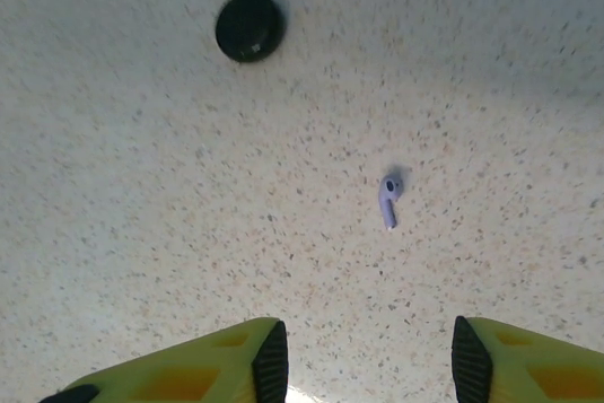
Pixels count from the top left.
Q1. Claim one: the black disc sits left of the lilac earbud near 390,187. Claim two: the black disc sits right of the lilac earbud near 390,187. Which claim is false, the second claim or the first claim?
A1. The second claim.

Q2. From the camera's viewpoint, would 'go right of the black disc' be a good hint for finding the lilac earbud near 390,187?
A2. Yes.

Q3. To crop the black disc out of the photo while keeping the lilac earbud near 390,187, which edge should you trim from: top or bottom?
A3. Top.

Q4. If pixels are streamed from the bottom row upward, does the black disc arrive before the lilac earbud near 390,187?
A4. No.

